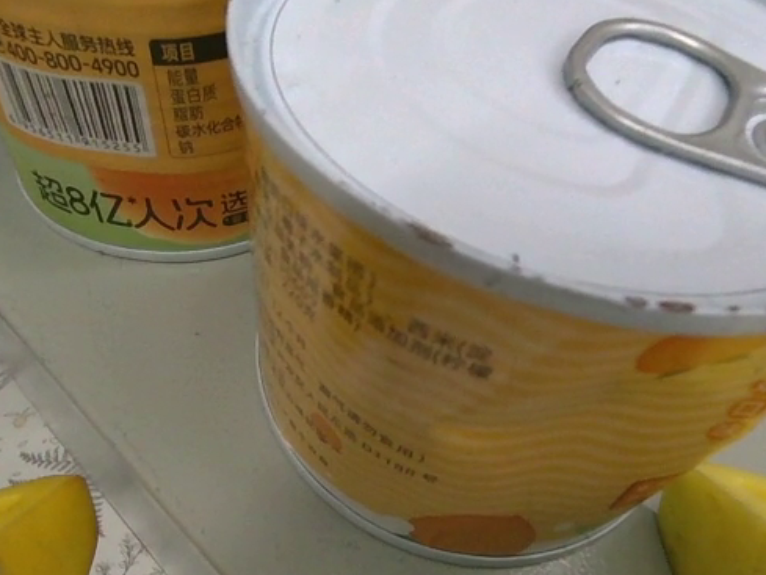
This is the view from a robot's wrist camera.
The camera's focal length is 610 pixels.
Q: Which way must the camera pan, left or right, for the tin at (527, 307) to arrive at the middle of the frame?
A: right
Q: Which side of the image has the tin at (527, 307) in it, left or right?
A: right
